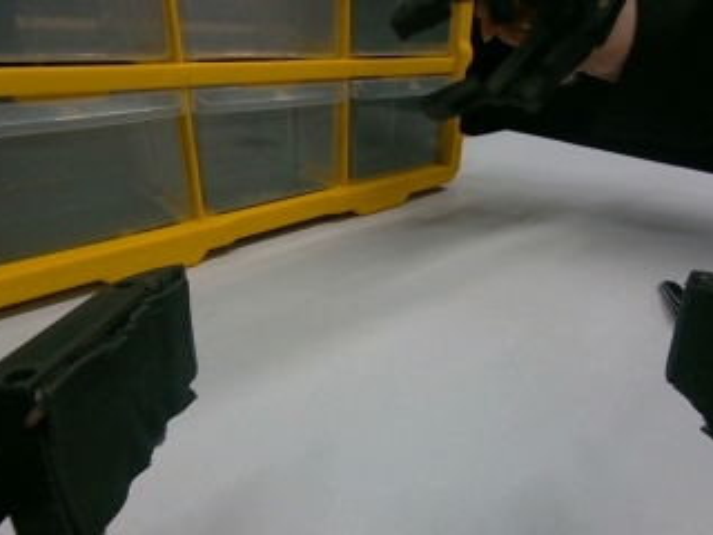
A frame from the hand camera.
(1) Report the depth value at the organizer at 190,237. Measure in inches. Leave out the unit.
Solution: 12.3
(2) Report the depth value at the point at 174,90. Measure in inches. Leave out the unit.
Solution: 11.0
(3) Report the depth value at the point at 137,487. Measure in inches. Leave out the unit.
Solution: 6.7
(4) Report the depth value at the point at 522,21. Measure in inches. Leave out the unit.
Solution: 12.4
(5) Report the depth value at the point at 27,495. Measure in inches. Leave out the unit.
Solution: 2.4
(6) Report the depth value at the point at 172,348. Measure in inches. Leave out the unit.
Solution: 3.4
